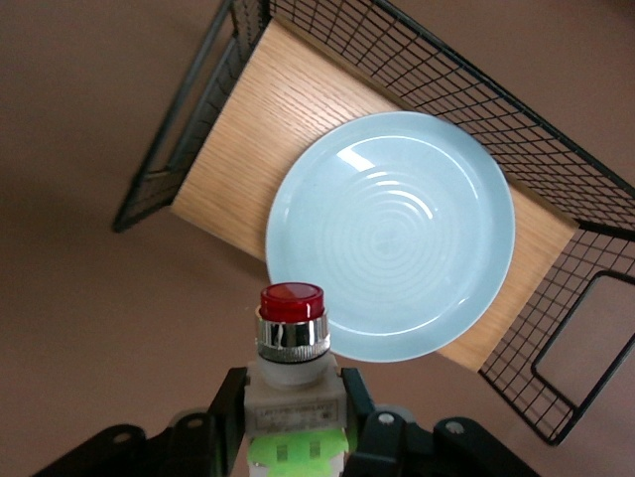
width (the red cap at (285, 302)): 22 mm
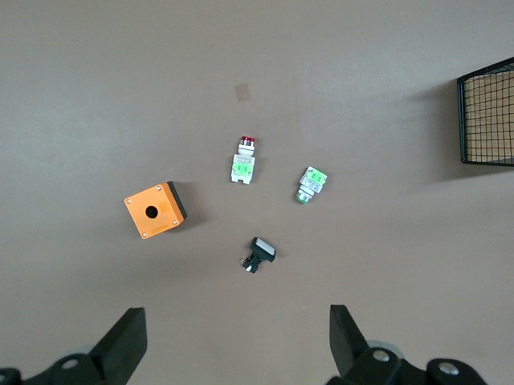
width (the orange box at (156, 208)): 86 mm
